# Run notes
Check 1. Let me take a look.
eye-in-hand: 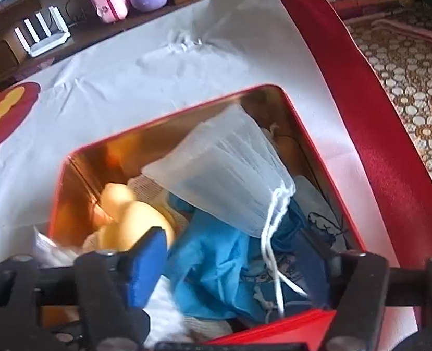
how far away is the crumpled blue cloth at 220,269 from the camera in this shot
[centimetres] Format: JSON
{"estimate_cm": 19.5}

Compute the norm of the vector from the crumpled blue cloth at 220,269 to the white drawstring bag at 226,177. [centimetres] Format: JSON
{"estimate_cm": 5.2}

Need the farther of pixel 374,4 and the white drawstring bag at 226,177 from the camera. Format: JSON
{"estimate": "pixel 374,4"}

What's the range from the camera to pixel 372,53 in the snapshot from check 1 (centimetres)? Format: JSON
{"estimate_cm": 36.0}

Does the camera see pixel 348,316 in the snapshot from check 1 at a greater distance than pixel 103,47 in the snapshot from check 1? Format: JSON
{"estimate": false}

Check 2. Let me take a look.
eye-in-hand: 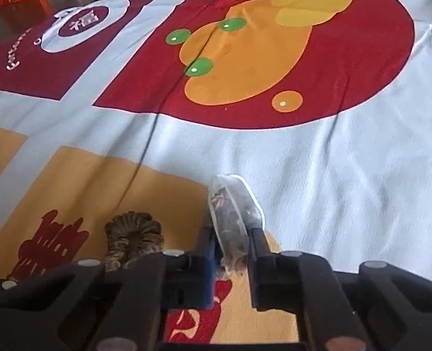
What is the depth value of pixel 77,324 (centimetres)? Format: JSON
{"estimate_cm": 7.5}

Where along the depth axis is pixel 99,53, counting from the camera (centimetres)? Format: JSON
{"estimate_cm": 31.0}

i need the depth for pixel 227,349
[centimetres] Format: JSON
{"estimate_cm": 6.4}

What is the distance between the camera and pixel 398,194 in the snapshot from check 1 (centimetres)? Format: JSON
{"estimate_cm": 23.8}

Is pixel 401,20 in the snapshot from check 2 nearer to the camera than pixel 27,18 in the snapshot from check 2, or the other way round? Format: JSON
{"estimate": "pixel 401,20 in the snapshot from check 2"}

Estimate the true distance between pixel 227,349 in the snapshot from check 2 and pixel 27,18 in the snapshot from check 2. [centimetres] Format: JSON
{"estimate_cm": 198.4}

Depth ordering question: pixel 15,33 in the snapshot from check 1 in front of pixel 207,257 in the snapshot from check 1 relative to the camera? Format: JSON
{"estimate": false}

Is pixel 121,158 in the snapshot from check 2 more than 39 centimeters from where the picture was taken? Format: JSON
{"estimate": false}

